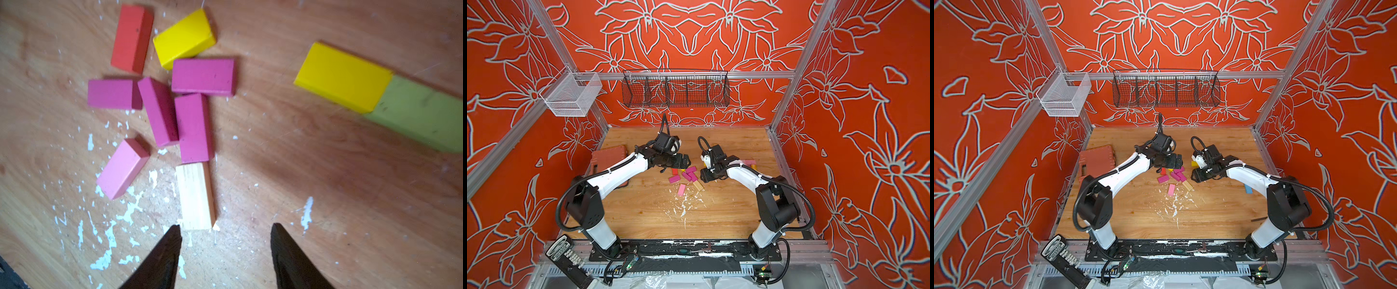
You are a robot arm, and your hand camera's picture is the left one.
the wood block at <195, 195> longest visible dimension:
6.2 centimeters
the wood block at <195, 195> camera depth:
16.2 centimeters
the wood block at <195, 195> width estimate:
3.4 centimeters
